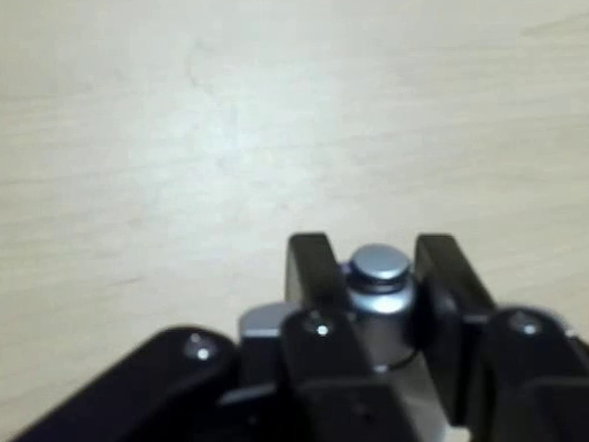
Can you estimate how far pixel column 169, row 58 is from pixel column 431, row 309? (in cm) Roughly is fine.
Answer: 12 centimeters
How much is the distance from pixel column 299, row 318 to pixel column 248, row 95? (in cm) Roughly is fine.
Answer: 13 centimeters
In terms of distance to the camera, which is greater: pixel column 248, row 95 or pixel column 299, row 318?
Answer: Pixel column 248, row 95
